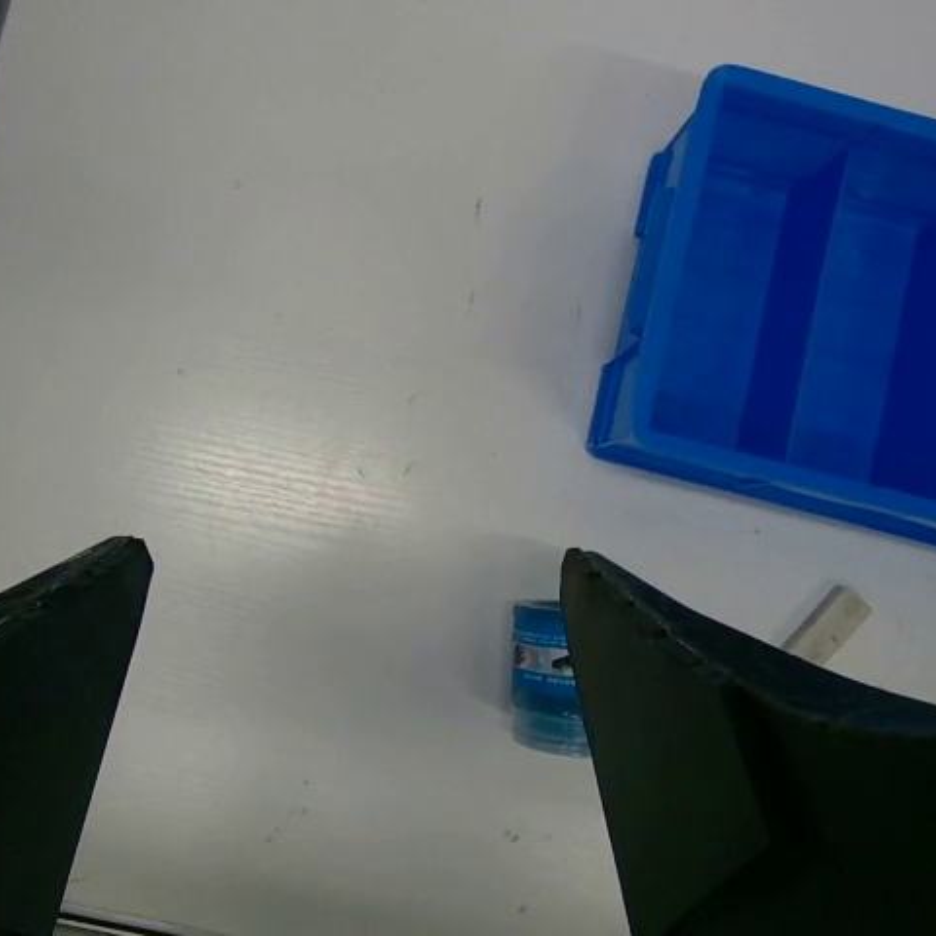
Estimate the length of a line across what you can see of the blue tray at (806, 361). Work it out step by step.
Physical size ≈ 20.6 cm
Edge pixels: (790, 505), (889, 110)
Apparent size = sqrt((889 - 790)^2 + (505 - 110)^2) = 407 px
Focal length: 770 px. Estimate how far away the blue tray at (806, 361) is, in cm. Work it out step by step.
Depth = focal length * physical size / apparent size = 770 * 20.6 / 407 = 39.0 cm
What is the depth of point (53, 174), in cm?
44.0
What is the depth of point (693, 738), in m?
0.086
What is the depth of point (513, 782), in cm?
42.5
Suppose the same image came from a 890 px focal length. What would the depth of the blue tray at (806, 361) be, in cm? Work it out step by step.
Depth = focal length * physical size / apparent size = 890 * 20.6 / 407 = 45.0 cm
